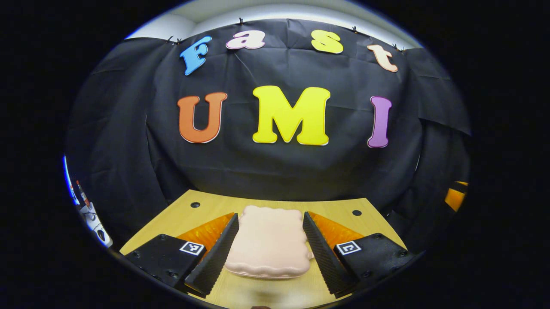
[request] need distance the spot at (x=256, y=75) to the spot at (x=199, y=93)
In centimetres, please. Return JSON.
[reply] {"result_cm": 30.0}
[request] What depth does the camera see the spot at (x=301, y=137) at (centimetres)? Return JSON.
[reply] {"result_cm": 54.9}
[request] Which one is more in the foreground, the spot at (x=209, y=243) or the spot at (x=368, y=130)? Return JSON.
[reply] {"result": "spot at (x=209, y=243)"}
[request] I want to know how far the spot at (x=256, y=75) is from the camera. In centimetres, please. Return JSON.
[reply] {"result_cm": 49.6}
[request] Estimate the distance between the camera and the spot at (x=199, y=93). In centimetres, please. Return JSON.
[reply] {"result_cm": 53.4}
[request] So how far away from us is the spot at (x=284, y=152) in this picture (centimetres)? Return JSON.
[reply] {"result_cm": 57.4}
